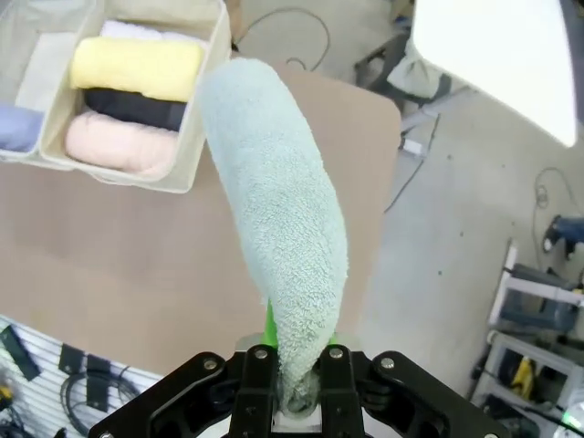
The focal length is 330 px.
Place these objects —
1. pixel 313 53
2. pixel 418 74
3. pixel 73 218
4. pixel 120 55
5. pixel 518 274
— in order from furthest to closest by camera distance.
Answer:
pixel 518 274
pixel 313 53
pixel 418 74
pixel 73 218
pixel 120 55

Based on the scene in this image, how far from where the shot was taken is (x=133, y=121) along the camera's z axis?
0.454m

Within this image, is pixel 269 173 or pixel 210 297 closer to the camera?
pixel 269 173

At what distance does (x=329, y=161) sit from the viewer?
562 mm

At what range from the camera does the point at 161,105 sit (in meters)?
0.443

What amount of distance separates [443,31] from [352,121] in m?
0.360

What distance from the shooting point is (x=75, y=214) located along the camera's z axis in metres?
0.497

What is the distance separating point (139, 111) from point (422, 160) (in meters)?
1.427

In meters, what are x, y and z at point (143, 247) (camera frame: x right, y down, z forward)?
(-0.248, 0.034, 0.519)

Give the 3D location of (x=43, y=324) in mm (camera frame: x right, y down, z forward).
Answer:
(-478, 187, 492)

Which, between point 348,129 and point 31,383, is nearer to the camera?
point 348,129

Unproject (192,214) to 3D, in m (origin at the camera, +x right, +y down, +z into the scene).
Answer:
(-0.162, -0.020, 0.529)

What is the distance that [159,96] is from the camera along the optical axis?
0.416 meters

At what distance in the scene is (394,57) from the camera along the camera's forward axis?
3.613 ft

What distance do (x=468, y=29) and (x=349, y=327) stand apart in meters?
0.741

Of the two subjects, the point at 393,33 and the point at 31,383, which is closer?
the point at 31,383

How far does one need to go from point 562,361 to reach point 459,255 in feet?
2.616

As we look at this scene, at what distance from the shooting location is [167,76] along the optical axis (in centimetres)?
39.0

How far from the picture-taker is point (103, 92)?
43.6 cm

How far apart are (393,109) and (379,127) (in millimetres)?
51

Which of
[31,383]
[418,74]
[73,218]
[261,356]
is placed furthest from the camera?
[418,74]

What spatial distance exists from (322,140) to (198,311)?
0.361 m

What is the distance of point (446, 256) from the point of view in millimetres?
1596
